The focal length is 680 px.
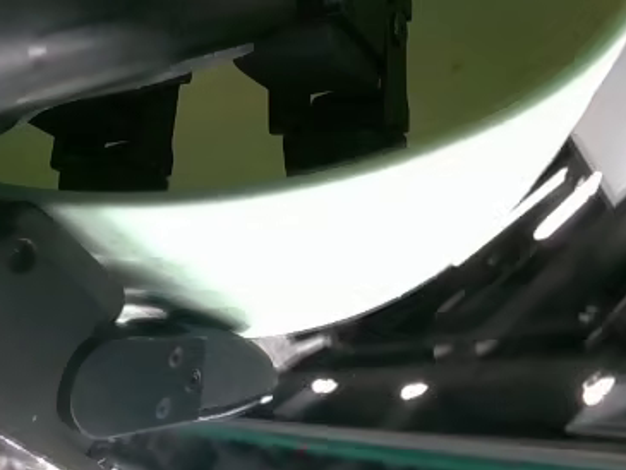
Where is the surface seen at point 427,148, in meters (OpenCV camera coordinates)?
(0.018, -0.013, 0.103)

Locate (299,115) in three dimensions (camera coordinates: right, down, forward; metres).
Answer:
(-0.003, -0.023, 0.129)

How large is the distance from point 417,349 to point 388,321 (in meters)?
0.682

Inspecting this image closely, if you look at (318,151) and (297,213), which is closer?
(297,213)

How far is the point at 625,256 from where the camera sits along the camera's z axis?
18.041ft

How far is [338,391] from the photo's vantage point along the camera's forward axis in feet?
19.578

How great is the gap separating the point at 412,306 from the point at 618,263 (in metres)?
1.856

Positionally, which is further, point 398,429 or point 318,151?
point 398,429

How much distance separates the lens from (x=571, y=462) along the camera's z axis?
3771mm

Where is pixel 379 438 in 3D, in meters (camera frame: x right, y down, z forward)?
(0.487, 1.479, 4.972)

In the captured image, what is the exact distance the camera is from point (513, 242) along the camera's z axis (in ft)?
19.627

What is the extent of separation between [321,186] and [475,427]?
4.898 meters

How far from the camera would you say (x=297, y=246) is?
0.115 meters

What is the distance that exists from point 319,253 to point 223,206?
2.4 centimetres

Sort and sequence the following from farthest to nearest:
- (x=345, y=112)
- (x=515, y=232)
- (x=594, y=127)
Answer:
(x=515, y=232), (x=594, y=127), (x=345, y=112)

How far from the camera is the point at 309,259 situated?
4.76 inches

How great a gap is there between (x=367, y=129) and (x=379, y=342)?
20.578 ft

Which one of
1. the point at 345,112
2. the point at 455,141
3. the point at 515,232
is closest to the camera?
the point at 455,141

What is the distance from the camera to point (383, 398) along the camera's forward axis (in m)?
5.523

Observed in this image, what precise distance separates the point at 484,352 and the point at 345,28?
5491mm

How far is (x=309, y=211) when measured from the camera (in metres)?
0.107

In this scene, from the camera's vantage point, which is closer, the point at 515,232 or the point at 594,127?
the point at 594,127

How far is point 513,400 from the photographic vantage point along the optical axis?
4.733 metres
